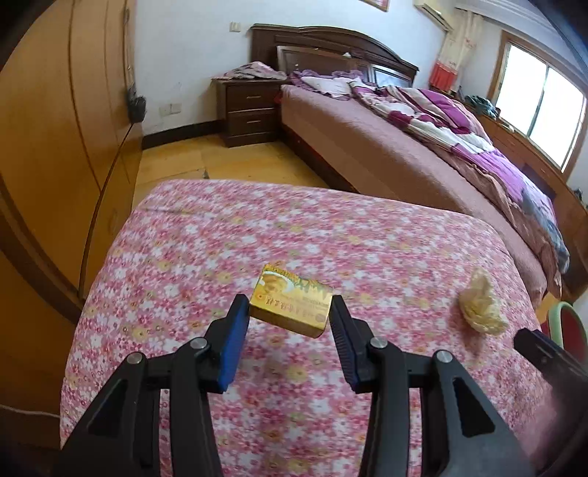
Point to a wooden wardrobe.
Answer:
(54, 147)

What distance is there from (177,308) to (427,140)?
3.794ft

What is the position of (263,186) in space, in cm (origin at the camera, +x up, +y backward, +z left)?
(6.9, -26.9, 3.4)

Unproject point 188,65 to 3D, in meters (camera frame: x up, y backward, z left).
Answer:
(1.325, -1.163, 0.772)

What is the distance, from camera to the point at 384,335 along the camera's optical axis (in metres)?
0.159

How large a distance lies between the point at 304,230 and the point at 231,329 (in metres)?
0.153

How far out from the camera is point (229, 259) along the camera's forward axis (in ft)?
0.638

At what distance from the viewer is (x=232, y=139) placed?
1488 mm

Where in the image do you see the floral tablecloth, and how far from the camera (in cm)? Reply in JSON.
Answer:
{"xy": [257, 235], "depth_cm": 21.7}

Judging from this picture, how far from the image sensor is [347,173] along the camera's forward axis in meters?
1.069

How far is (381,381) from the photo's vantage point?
0.058 meters

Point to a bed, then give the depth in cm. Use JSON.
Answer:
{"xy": [423, 147], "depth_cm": 85.3}

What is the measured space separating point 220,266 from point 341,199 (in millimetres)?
165

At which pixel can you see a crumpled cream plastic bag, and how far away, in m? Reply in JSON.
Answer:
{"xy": [479, 307], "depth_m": 0.155}

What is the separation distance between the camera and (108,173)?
0.629 metres

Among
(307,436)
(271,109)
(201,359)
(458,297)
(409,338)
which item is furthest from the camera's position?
(271,109)

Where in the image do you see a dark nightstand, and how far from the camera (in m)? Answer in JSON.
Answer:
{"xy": [249, 109], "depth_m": 1.378}

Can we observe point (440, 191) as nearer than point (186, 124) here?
Yes

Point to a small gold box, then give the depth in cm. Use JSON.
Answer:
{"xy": [291, 301], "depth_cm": 10.9}

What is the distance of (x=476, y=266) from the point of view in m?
0.223

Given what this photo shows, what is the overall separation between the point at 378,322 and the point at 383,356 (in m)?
0.110

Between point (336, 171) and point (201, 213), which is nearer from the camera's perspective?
point (201, 213)

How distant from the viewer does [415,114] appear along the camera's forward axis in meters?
1.140
